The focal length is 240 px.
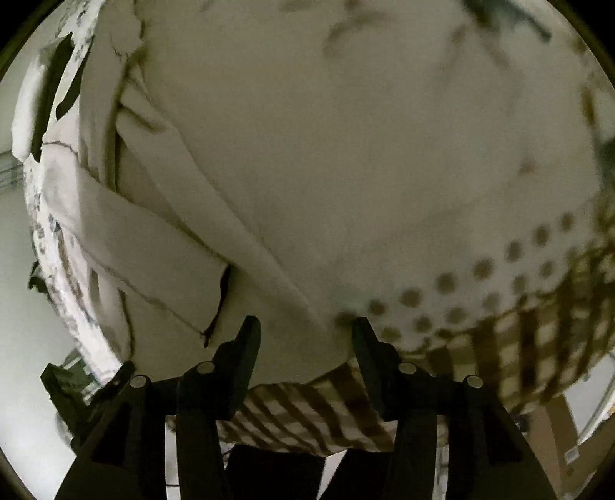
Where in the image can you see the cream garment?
(161, 246)

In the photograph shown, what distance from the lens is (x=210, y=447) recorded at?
39mm

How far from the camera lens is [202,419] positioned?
0.05 m

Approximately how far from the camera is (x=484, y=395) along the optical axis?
0.165 feet

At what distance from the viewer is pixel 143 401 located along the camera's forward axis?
0.05 meters

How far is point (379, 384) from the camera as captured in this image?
0.07 meters

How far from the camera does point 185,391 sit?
0.06m
